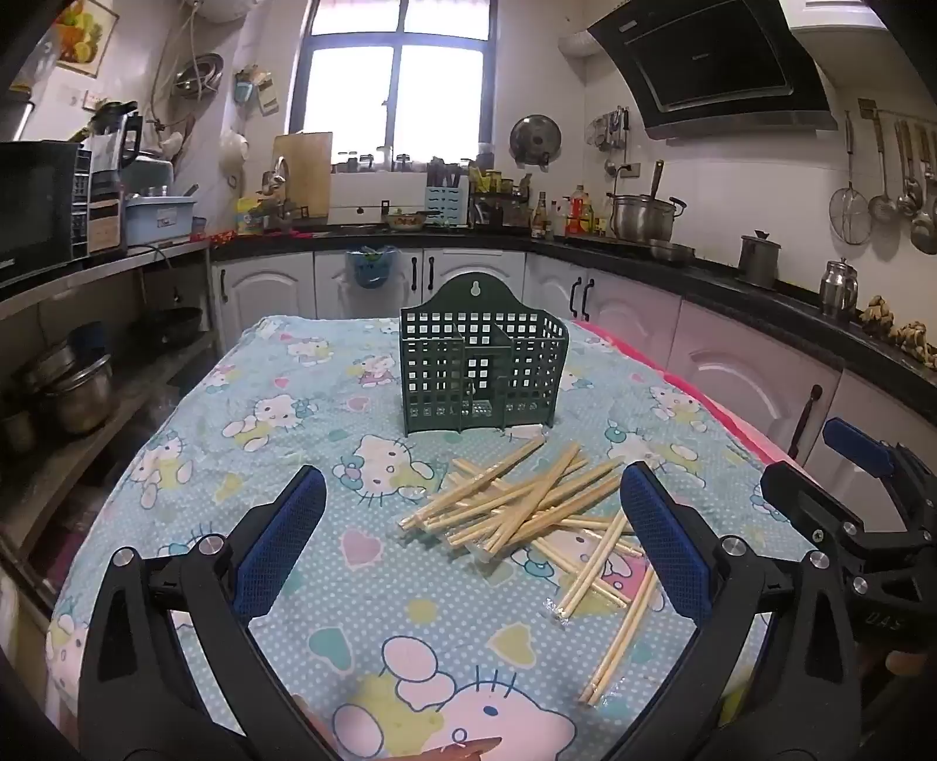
For my lab report, what is the width of the dark green perforated utensil caddy near 483,360?
[A] 37cm [B] 18cm
=> B
Give me the depth of the cartoon-print table cloth near 411,648.
[A] 8cm [B] 16cm [C] 4cm
=> B
Who's closer to the camera, the dark green perforated utensil caddy near 483,360 or the long pale chopstick near 502,466?
[A] the dark green perforated utensil caddy [B] the long pale chopstick
=> B
